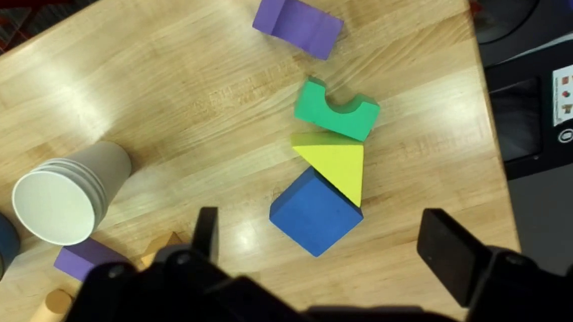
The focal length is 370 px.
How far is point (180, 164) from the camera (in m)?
0.438
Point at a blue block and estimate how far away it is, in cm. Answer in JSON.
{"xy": [315, 214], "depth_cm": 40.6}
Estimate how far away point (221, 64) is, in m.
0.386
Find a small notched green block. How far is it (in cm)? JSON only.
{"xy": [348, 119], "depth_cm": 35.8}
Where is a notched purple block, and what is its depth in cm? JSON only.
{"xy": [288, 19], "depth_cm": 33.9}
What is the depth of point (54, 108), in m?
0.426
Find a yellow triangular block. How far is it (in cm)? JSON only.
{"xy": [333, 152], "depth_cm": 37.3}
